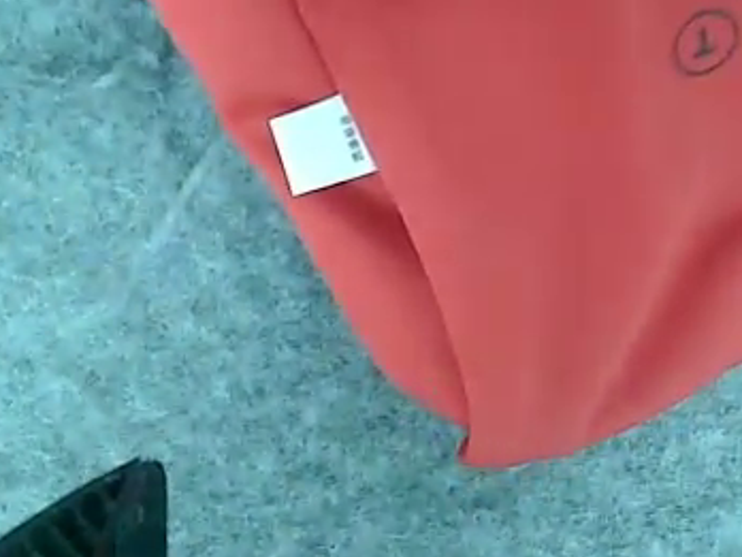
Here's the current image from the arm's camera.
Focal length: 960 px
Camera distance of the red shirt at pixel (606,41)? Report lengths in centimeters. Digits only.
16.5
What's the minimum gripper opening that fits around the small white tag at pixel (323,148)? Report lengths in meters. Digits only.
0.014
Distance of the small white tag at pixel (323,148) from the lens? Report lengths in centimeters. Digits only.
17.0
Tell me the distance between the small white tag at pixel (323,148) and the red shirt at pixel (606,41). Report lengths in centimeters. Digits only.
5.1
